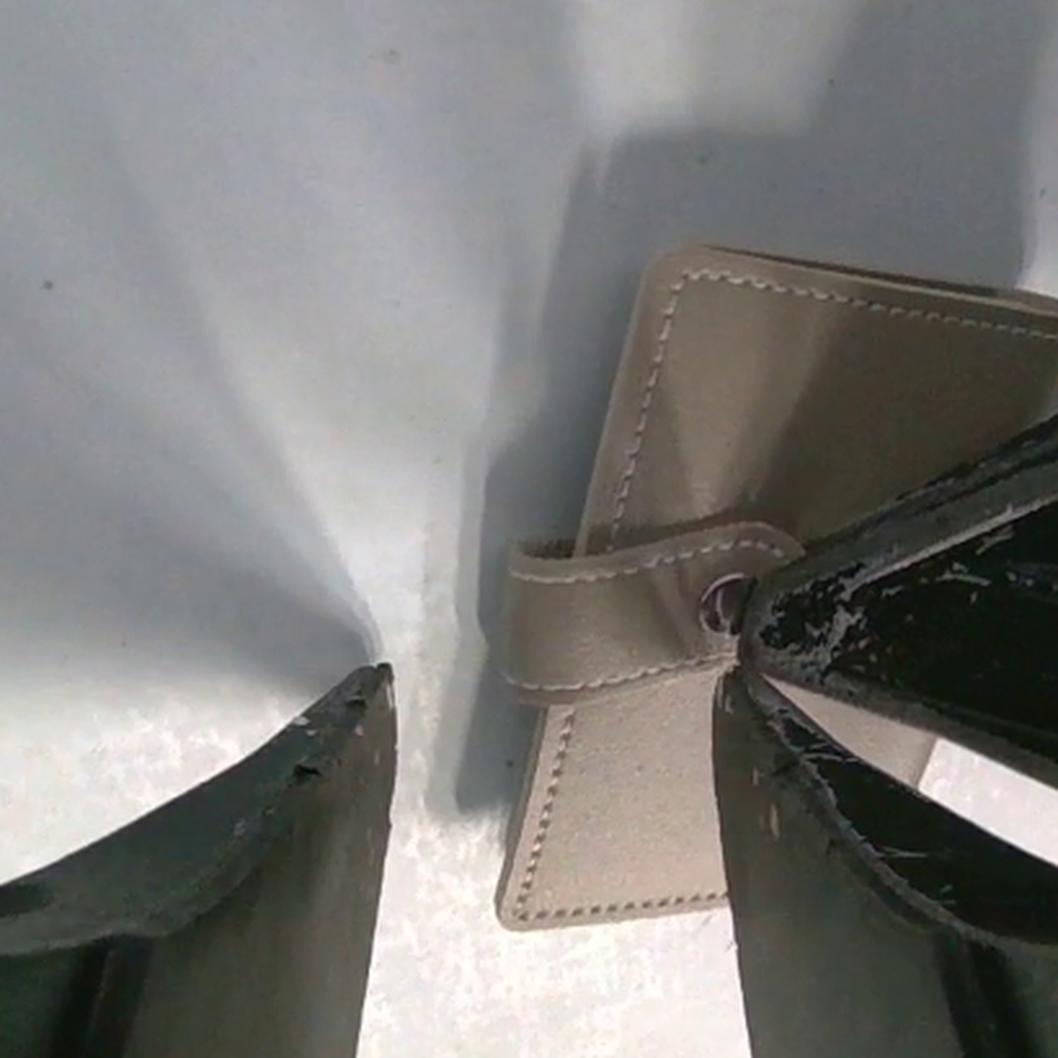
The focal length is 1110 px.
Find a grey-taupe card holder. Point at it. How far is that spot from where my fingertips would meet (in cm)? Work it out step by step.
Where the fingertips would meet: at (550, 693), depth ≈ 14.9 cm
Grey-taupe card holder: at (824, 380), depth ≈ 14.7 cm
Ahead = object depth − fingertip depth = 14.7 − 14.9 = -0.2 cm
Right of the fingertips ≈ 3.6 cm
Down from the fingertips ≈ -4.2 cm
Straight-line distance = √(ahead² + right² + down²) = √((-0.2)² + 3.6² + (-4.2)²) = 5.5 cm
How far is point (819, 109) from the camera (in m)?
0.139
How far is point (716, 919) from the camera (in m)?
0.219
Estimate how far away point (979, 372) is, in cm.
15.3
